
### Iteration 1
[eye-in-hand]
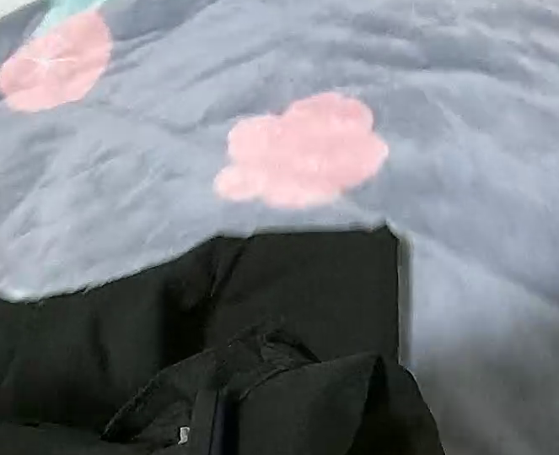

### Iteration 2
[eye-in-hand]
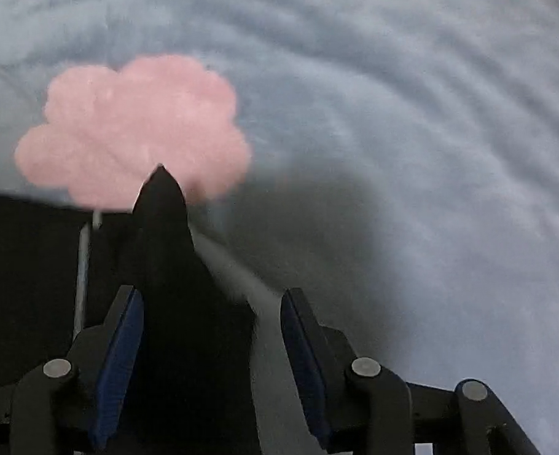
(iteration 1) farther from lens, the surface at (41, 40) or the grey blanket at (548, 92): the surface at (41, 40)
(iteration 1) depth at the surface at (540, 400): 266 millimeters
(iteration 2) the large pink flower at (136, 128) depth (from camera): 205 millimeters
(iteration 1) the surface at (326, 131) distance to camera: 434 millimeters
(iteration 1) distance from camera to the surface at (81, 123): 587 millimeters
